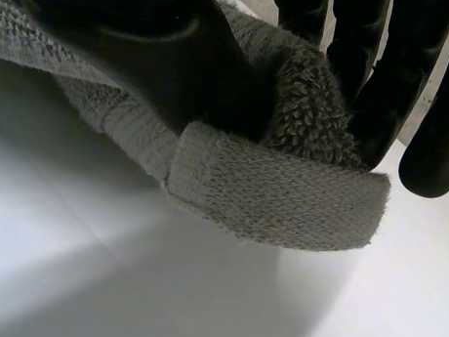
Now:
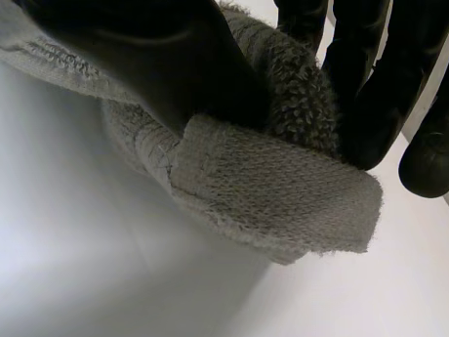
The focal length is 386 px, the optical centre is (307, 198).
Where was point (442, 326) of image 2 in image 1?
out of view
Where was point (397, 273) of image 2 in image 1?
[414, 228]
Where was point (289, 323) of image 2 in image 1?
[331, 298]
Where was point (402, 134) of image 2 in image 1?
hidden
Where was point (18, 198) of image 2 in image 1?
out of view
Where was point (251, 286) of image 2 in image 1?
[266, 260]
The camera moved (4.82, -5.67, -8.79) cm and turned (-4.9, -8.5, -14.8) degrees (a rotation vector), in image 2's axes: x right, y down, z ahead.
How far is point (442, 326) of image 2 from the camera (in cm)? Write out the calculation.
Match in image 1: out of view, so can't triangulate
Depth by eye ~ 46.1 cm
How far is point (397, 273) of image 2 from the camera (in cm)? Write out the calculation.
Match in image 1: (414, 228)
Lens distortion: small
Corrected for the turn = (414, 228) rotated by (4.9, 8.5, 14.8) degrees = (470, 231)
Parallax in x = 470 - 397 = 73 px
Pixels from centre = 470 - 307 = 163 px
Depth = (focal length * move right - pixels from centre * move ahead) / parallax = (386 * 4.82 - 163 * (-8.79)) / 73 = (1860.52 - (-1432.77)) / 73 = 3293.29 / 73 = 45.1 cm
